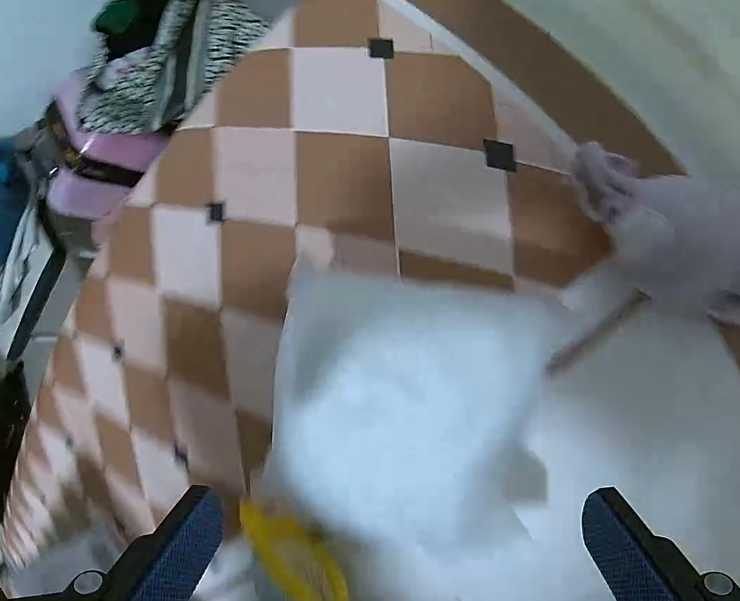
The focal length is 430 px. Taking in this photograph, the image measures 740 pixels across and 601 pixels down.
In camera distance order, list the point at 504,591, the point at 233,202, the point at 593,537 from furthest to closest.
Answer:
the point at 233,202, the point at 504,591, the point at 593,537

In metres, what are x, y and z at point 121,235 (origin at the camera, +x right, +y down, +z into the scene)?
(-0.165, -0.048, 0.252)

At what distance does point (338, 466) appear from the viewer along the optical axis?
0.151m

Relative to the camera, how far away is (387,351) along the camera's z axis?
0.145 metres

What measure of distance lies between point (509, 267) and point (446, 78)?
0.094m

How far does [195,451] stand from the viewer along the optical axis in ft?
0.763

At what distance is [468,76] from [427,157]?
0.151 ft

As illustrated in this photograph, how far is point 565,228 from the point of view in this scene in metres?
0.166

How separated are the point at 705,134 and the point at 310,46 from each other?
0.200 m

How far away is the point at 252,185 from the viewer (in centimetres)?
21.7

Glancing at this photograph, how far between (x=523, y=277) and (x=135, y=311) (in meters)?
0.226

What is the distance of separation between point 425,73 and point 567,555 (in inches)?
9.38

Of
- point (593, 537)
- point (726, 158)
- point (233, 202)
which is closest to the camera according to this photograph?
point (593, 537)

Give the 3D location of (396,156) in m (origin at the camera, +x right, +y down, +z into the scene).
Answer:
(0.011, -0.066, 0.191)

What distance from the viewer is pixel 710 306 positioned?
0.445 ft

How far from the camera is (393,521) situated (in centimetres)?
15.2

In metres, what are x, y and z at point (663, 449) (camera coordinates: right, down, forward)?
(0.127, 0.060, 0.147)

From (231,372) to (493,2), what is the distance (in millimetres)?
236

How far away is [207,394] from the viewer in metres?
0.228

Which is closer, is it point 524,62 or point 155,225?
point 524,62

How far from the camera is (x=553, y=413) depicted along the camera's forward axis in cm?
16.6
